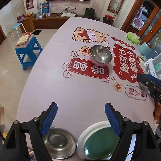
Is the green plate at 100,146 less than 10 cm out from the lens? No.
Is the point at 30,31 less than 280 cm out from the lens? Yes.
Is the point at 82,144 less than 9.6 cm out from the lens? No.
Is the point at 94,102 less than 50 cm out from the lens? Yes.
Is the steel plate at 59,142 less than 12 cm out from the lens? No.
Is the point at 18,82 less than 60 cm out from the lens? No.
